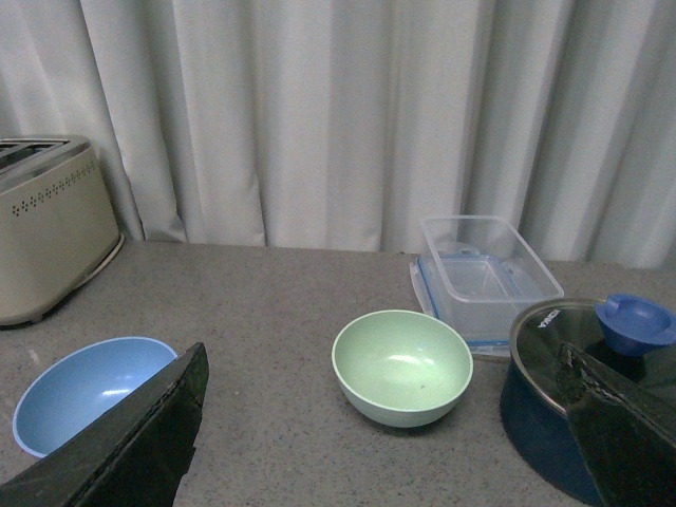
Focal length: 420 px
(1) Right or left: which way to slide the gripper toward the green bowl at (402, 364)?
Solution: right
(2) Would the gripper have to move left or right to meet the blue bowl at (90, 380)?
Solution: left
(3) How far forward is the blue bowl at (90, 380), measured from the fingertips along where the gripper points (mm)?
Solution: 218 millimeters
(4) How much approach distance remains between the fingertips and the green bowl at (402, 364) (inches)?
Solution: 10.1 inches
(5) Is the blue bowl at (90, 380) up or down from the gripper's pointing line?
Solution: down
